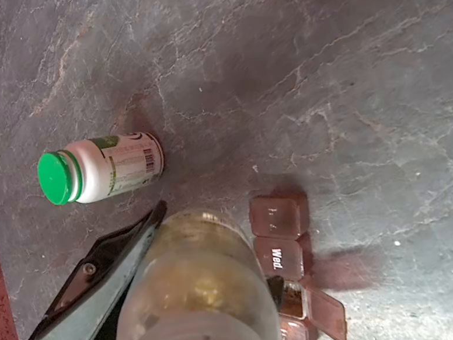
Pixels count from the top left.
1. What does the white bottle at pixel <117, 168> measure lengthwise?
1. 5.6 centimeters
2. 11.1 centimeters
2
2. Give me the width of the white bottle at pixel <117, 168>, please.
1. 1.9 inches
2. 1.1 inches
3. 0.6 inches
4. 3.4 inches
1
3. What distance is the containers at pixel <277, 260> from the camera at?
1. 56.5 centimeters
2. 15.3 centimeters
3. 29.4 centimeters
3
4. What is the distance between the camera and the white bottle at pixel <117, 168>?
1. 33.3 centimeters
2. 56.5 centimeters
1
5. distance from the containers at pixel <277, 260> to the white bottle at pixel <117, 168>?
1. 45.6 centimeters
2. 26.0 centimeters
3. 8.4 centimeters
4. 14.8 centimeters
4
